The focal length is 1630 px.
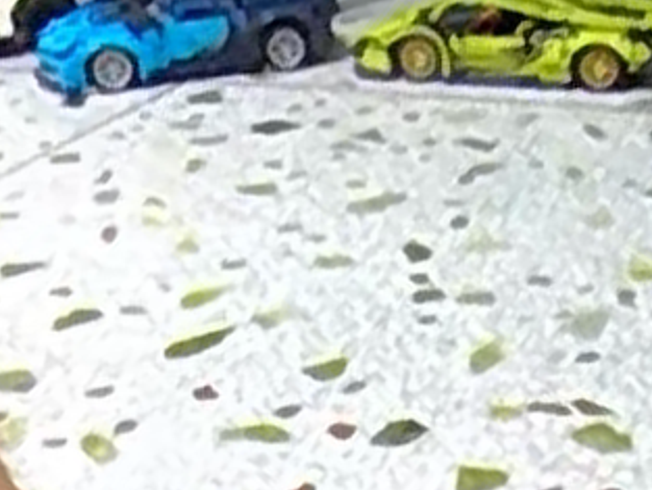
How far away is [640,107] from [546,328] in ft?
1.70

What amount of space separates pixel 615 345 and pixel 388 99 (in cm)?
65.1

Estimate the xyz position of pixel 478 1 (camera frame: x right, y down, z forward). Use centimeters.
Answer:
(16.4, -26.1, 176.1)

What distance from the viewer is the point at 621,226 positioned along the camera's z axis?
4.182ft

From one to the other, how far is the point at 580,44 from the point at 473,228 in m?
0.40

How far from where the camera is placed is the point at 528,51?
1675mm

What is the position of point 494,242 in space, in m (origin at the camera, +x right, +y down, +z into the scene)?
(0.134, -0.002, 1.296)

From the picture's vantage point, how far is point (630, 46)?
1.64m

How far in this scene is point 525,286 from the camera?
1.20m

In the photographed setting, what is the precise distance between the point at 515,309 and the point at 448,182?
0.24 metres

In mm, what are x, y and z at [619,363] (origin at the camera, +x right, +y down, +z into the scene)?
(194, 78, 1063)

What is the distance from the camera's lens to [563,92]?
5.293 feet

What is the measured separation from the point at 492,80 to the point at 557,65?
0.07m

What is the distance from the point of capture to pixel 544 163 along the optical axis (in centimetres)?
144.0

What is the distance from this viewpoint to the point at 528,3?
1727 mm

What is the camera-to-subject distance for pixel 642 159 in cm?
146.6

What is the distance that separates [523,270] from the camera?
48.48 inches
